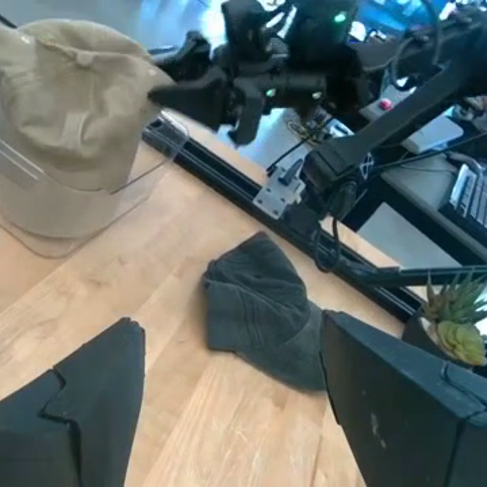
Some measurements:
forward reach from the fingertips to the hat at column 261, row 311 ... 34 cm
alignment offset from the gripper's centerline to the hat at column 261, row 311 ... right 7 cm, down 18 cm
